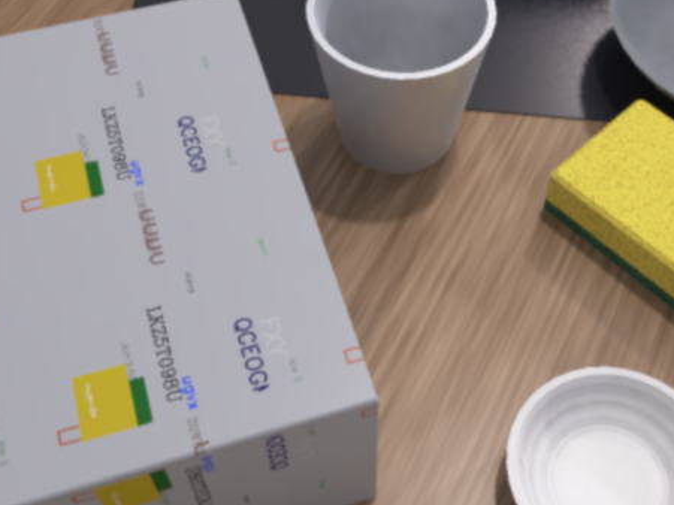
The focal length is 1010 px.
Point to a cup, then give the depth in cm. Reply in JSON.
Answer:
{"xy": [399, 33], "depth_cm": 46.4}

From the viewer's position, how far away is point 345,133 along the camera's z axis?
0.452m

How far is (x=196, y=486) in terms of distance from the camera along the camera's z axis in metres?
0.321

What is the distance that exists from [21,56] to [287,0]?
6.79 inches

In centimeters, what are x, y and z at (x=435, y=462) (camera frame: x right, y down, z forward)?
(3.8, 8.0, 38.7)

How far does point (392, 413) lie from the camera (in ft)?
1.306

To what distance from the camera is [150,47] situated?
39.2 centimetres

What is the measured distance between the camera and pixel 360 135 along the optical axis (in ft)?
1.444

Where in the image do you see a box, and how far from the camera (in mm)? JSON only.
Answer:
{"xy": [96, 305], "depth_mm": 330}

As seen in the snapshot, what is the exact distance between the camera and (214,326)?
0.324 metres

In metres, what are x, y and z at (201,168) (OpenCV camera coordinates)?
(-0.047, -0.030, 0.359)

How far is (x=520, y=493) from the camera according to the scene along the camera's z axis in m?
0.358

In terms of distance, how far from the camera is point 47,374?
1.039ft
